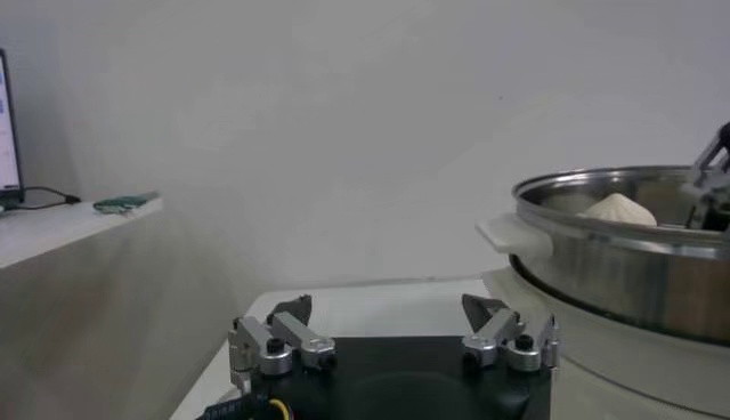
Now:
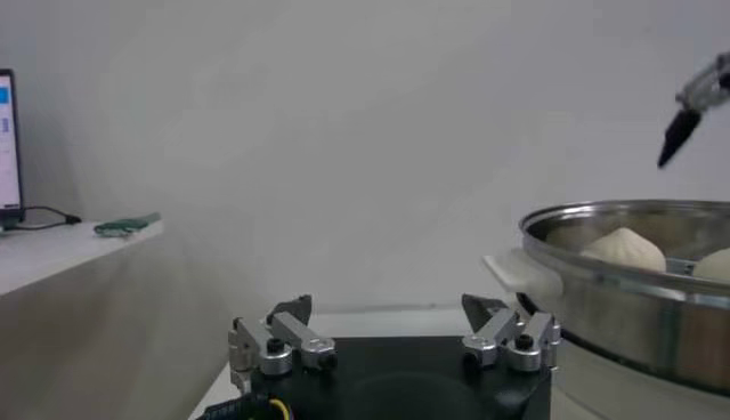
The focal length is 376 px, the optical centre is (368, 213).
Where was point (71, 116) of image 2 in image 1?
[65, 97]
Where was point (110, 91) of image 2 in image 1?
[103, 70]
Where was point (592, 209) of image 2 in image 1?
[585, 177]
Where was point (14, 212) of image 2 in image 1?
[14, 193]
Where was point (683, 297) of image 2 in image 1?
[671, 250]
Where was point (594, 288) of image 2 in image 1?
[585, 246]
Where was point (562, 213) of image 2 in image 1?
[556, 182]
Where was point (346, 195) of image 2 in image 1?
[343, 171]
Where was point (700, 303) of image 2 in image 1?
[688, 255]
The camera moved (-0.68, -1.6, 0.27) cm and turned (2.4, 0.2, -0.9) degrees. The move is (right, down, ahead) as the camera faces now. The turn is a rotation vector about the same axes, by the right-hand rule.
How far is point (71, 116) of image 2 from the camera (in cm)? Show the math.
In image 1: (65, 97)
Lens distortion: small
Corrected for the turn = (65, 97) rotated by (-2.4, -0.2, 0.9) degrees = (68, 109)
Parallax in y = 109 - 116 = -7 px, too small to triangulate
Depth by eye ≈ 67.5 cm
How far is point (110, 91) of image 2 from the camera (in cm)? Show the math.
In image 1: (103, 70)
Lens distortion: small
Corrected for the turn = (103, 70) rotated by (-2.4, -0.2, 0.9) degrees = (107, 83)
Parallax in y = 83 - 91 = -8 px, too small to triangulate
Depth by eye ≈ 66.2 cm
